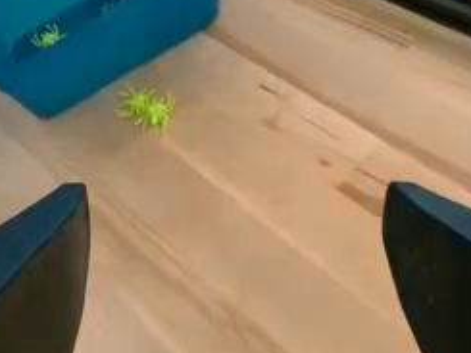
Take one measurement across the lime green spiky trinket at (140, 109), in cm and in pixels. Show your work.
Physical size ≈ 4.0 cm
Edge pixels: (120, 109), (172, 109)
Size in pixels = 172 − 120 = 52 px
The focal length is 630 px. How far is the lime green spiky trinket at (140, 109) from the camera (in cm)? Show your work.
Distance = focal length × physical size ÷ size in pixels = 630 × 4.0 ÷ 52 = 48.5 cm
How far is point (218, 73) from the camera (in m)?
0.46
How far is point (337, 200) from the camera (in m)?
0.37
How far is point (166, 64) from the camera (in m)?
0.48
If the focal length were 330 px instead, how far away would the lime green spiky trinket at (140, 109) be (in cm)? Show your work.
Distance = focal length × physical size ÷ size in pixels = 330 × 4.0 ÷ 52 = 25.4 cm
